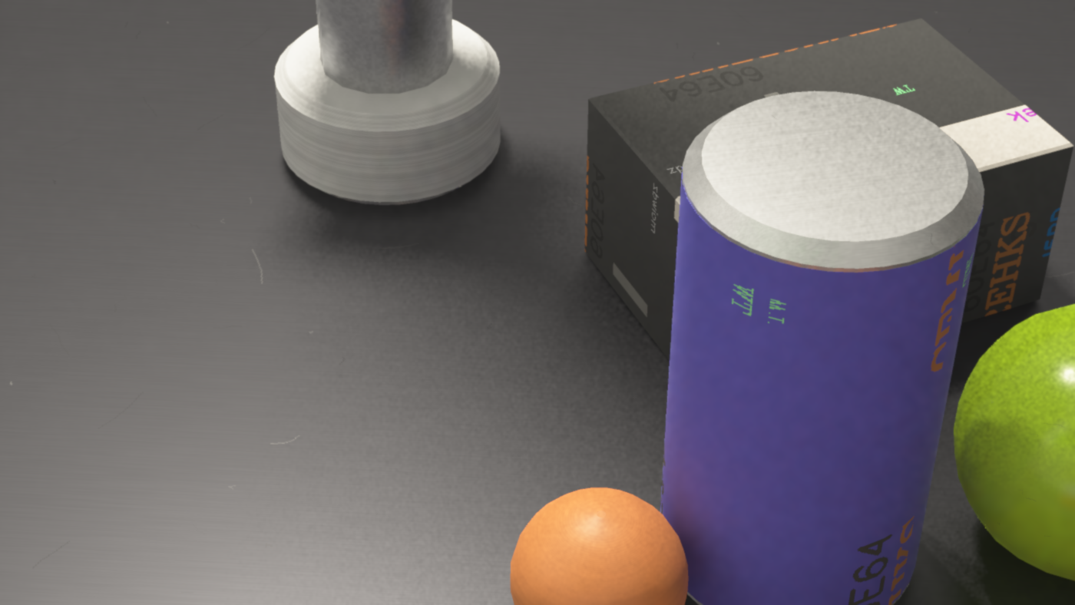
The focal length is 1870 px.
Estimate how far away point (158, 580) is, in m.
0.477
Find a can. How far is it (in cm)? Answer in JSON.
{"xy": [813, 346], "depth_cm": 40.1}
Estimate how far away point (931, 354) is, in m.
0.412
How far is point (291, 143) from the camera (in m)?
0.606
